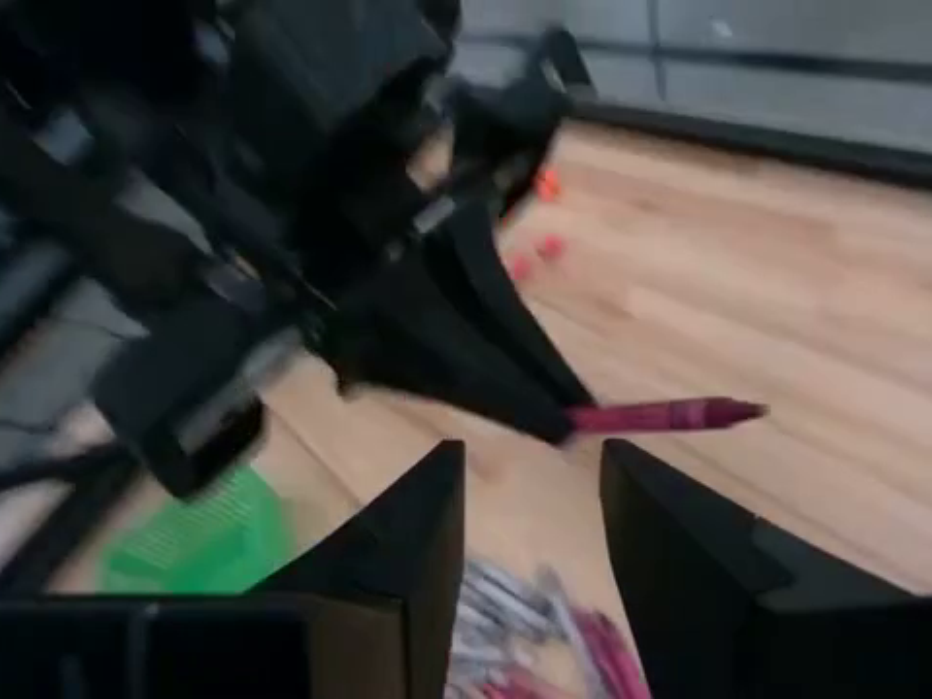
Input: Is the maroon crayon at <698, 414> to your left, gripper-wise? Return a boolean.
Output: False
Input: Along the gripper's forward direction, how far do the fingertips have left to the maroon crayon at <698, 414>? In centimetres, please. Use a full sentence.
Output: Measured along the approach axis, the fingertips are short of the maroon crayon at <698, 414> by 4.4 centimetres.
